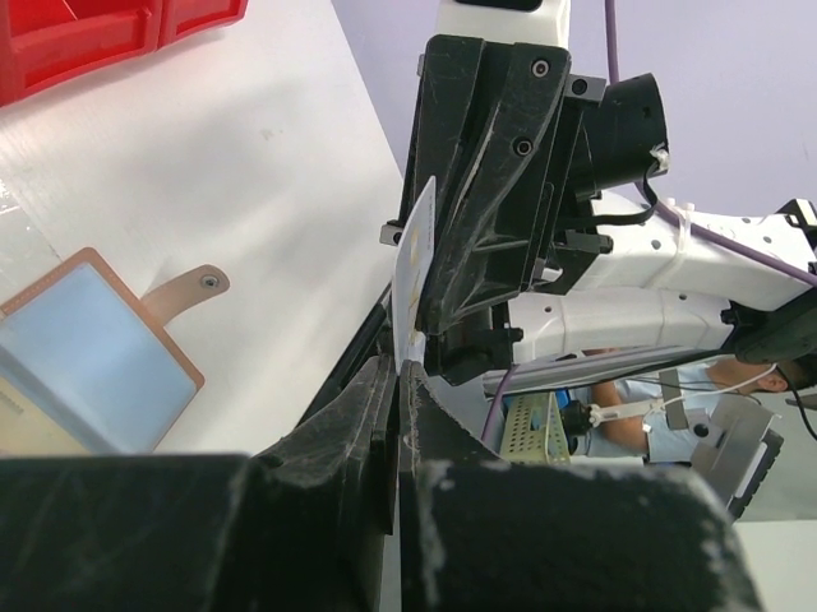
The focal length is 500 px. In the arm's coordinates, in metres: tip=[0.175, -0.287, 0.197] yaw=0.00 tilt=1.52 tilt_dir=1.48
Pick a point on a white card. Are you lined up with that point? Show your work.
White card: pixel (418, 264)
Where the gripper would land if it went straight down: (33, 442)
Offset right in the picture ≈ -0.011 m (measured parallel to the ground, though from here the point appears right of the landing spot)
Offset up in the picture ≈ 0.027 m
Picture right, in the arm's axes = (cos(yaw), sin(yaw)) = (cos(0.00), sin(0.00)) = (1.000, 0.000)
Picture up, in the arm's axes = (-sin(yaw), cos(yaw)) = (0.000, 1.000)
Move = offset right × picture right + offset up × picture up = -0.011 × (1.000, 0.000) + 0.027 × (0.000, 1.000) = (-0.011, 0.027) m
Target = tip + move = (0.175, -0.287) + (-0.011, 0.027) = (0.164, -0.260) m
Length of the move = √((-0.011)² + 0.027²) = 0.029 m
Lined up (within 0.02 m)? 0.029 ≥ 0.02, so no
